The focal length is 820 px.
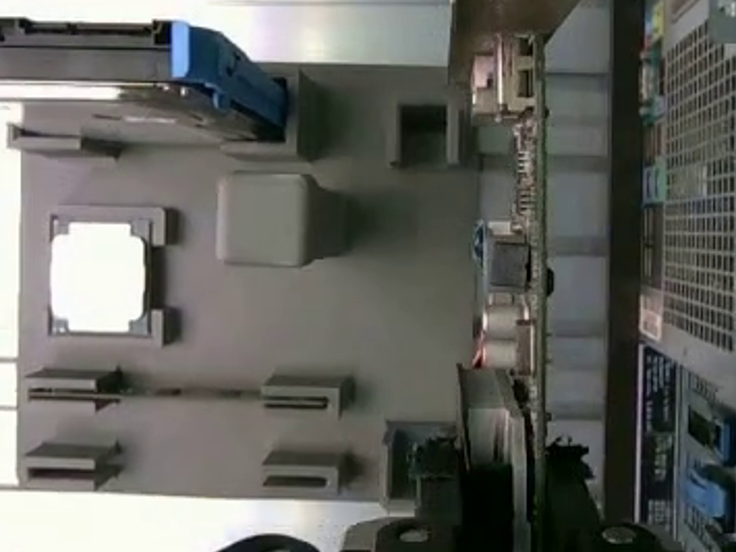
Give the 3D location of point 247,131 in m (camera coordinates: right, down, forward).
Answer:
(-0.048, -0.059, 0.336)

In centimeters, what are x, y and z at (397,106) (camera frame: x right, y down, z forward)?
(1.3, -7.2, 34.6)

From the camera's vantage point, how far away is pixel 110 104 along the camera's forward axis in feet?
0.866

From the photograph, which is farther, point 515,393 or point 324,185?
point 324,185

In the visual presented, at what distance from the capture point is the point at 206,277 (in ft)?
1.315

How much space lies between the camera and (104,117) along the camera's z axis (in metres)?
0.297

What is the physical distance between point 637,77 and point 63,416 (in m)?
0.314

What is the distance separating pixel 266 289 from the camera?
15.67 inches

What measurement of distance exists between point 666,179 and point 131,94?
0.206 metres

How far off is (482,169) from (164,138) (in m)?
0.144

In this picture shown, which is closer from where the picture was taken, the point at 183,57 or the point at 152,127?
the point at 183,57

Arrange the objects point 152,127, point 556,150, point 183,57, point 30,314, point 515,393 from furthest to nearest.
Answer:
point 30,314
point 556,150
point 152,127
point 183,57
point 515,393

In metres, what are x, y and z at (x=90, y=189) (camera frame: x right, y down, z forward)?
(-0.132, -0.042, 0.404)

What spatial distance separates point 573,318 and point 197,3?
23.7 cm

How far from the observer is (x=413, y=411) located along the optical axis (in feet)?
1.292

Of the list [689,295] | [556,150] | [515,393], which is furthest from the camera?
[556,150]

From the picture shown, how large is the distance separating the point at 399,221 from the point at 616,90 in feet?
0.388

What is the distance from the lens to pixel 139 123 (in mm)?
303

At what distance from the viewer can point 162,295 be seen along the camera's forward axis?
403 millimetres

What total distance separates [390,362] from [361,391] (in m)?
0.020

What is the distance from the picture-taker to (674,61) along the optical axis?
1.010 feet

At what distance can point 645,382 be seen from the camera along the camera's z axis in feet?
1.206

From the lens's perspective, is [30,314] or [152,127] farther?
[30,314]
